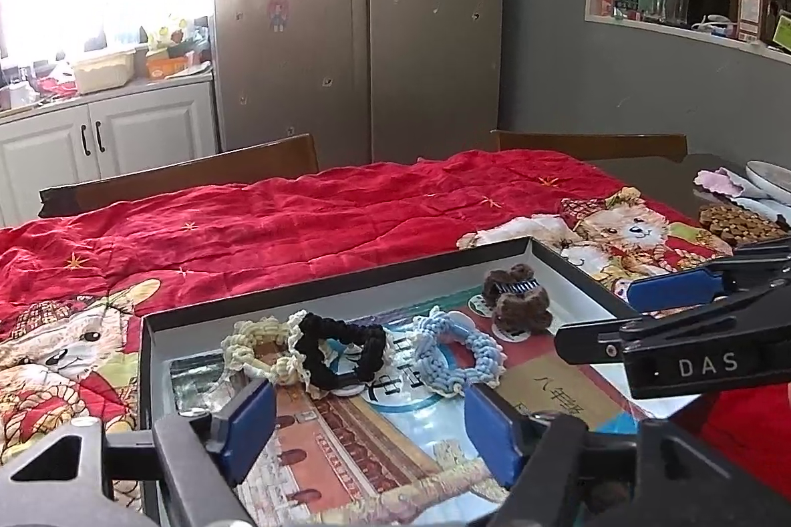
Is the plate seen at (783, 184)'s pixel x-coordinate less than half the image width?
no
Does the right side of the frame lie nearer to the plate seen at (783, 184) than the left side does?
yes
